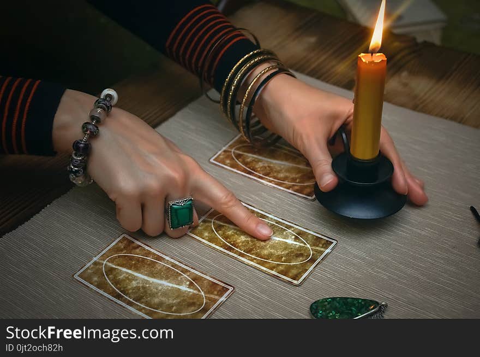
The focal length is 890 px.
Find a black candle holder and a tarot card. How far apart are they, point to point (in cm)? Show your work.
Black candle holder: at (361, 186), depth ≈ 73.4 cm
Tarot card: at (152, 282), depth ≈ 72.4 cm
Gap in the image plane ≈ 18.9 cm
Depth gap = 73.4 - 72.4 = 1.0 cm
Distance = √(gap in the image plane² + depth gap²) = √(18.9² + 1.0²) = 18.9 cm
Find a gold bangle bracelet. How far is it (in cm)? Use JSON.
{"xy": [238, 83], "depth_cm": 85.4}
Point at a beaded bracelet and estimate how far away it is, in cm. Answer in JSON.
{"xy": [89, 132], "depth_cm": 75.3}
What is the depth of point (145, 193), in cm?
73.8
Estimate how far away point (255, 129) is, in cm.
88.8
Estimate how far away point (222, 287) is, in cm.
72.0
